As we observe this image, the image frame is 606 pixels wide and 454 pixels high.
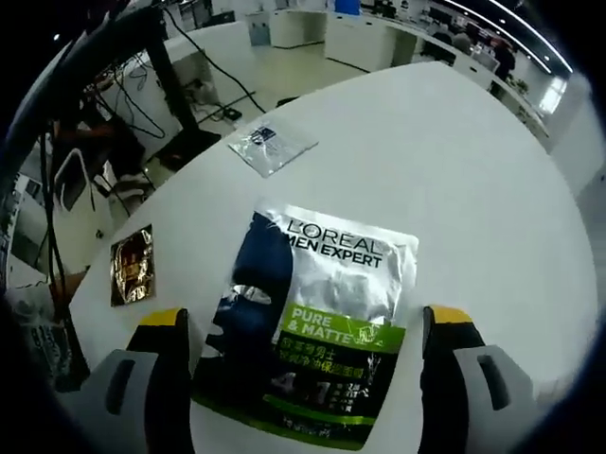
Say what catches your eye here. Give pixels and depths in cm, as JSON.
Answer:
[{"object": "flat face-mask packet", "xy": [311, 332], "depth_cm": 10.1}, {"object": "white table", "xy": [454, 170], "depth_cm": 16.0}]

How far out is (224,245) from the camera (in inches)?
5.01

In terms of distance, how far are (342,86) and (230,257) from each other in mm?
256

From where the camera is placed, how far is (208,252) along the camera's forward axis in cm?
12.5

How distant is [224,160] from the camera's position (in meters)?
0.16

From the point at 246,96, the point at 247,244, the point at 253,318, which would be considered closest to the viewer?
the point at 253,318

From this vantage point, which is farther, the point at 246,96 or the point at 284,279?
the point at 246,96

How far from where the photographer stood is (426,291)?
11.1 cm

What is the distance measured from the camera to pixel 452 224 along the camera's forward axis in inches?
5.24

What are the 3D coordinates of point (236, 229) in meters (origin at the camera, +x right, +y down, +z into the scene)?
(-0.047, 0.004, 0.132)

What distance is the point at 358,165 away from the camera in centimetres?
15.8

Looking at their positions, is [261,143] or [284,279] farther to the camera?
[261,143]

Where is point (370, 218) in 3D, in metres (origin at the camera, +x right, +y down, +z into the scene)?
(0.046, -0.004, 0.135)

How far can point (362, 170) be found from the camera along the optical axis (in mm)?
155

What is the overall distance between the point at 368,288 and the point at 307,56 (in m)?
3.02

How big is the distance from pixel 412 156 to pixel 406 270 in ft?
0.37

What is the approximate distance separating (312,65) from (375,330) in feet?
8.52

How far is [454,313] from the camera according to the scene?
7.7 centimetres
